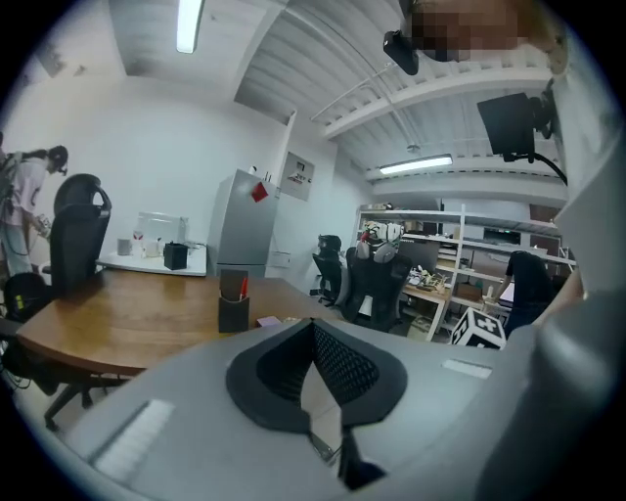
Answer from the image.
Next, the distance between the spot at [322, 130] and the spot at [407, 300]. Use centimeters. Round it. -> 273 centimeters
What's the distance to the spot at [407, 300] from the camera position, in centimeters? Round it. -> 120 centimeters
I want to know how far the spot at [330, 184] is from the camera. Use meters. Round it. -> 2.38 meters
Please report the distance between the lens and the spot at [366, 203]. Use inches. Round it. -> 138 inches
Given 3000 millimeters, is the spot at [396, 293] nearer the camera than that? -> Yes
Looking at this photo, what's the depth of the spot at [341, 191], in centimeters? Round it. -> 286 centimeters
